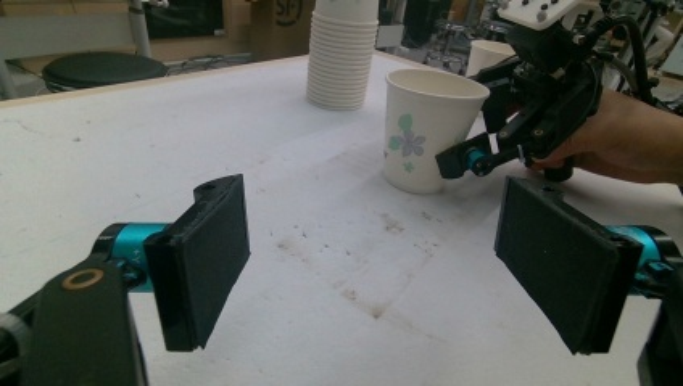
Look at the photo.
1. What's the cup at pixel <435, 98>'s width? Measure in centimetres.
I'd say 6.2cm.
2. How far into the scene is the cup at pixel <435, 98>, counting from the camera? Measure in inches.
Its depth is about 9.2in.
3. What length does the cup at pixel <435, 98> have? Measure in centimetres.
Estimated 9.7cm.
